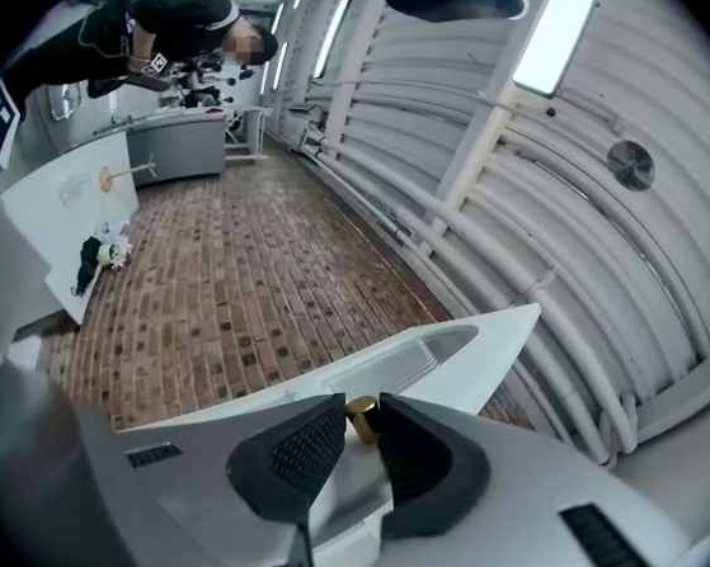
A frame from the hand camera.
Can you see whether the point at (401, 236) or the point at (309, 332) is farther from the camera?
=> point at (401, 236)
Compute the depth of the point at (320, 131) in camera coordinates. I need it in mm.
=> 2391
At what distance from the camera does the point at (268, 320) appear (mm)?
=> 728
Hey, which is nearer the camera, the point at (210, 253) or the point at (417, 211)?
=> point at (210, 253)
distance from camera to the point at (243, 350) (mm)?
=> 616
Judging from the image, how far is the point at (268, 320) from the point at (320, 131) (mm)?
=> 2891
